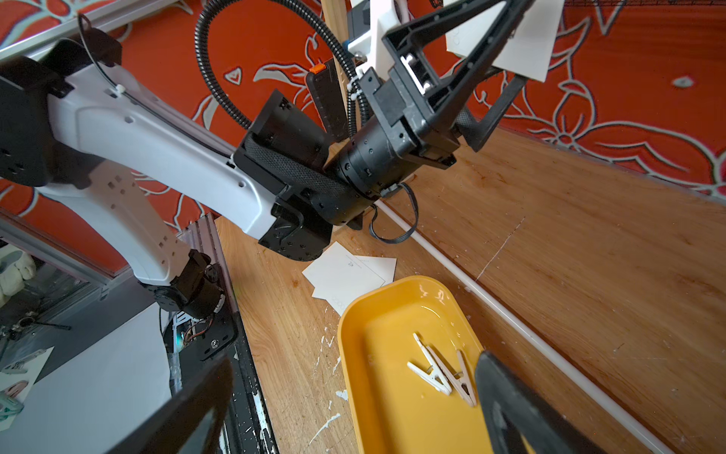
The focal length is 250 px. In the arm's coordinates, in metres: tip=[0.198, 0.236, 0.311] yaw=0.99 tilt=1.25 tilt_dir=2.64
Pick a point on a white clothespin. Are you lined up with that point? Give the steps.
White clothespin: pixel (439, 383)
Spot straight below the gripper: (417, 450)
Offset right in the image ≈ 0.039 m
Offset up in the image ≈ 0.060 m
Image right, in the arm's axes = (cos(yaw), sin(yaw)) = (cos(0.99), sin(0.99)) = (0.549, 0.836)
Image up, in the arm's axes = (-sin(yaw), cos(yaw)) = (-0.836, 0.549)
Move = offset right * image right + offset up * image up = 0.039 * (0.549, 0.836) + 0.060 * (-0.836, 0.549) = (-0.029, 0.066) m
Goal = tip + move = (0.198, 0.236) + (-0.029, 0.066) = (0.169, 0.302) m
Length of the move = sqrt((-0.029)^2 + 0.066^2) = 0.072 m
Lined up (within 0.02 m)? 0.072 >= 0.02, so no
